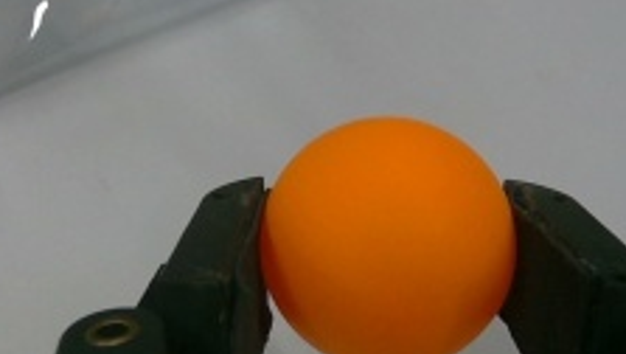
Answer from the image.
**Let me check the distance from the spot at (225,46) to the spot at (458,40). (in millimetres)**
Close to 88 millimetres.

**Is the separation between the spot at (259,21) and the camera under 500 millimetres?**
Yep

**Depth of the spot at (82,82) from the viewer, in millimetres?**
Close to 214 millimetres.

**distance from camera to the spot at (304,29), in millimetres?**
233 millimetres.

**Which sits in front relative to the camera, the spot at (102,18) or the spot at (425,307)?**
The spot at (425,307) is nearer the lens.

